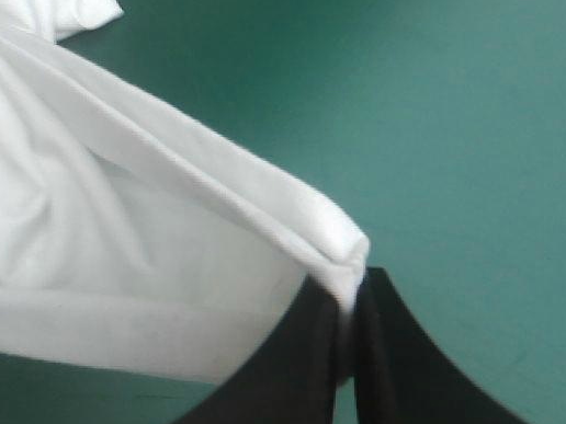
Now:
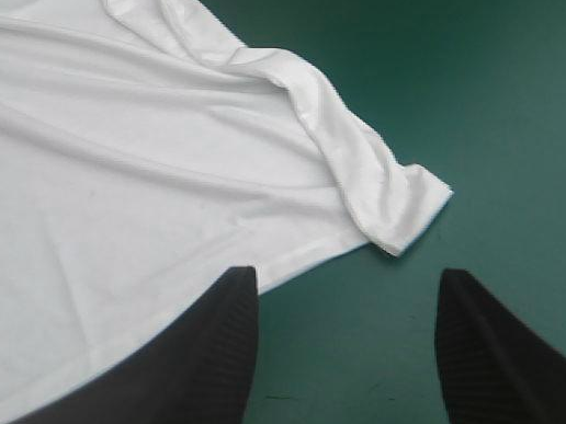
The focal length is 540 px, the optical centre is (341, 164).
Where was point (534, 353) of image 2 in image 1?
on the gripper
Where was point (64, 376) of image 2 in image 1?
out of view
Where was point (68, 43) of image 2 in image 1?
out of view
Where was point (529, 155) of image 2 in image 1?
out of view
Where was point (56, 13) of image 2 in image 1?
out of view
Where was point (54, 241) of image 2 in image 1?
out of view
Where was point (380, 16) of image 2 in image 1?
out of view
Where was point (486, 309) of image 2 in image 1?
on the gripper
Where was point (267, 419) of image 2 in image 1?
out of view
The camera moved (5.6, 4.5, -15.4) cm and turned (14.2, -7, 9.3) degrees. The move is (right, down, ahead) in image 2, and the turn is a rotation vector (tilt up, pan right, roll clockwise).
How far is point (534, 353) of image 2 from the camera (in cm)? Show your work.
Same point in image 1: it moves with the camera, so can't triangulate
Depth ≈ 8.5 cm
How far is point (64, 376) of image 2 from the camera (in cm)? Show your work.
Same point in image 1: out of view, so can't triangulate
Depth ≈ 38.6 cm
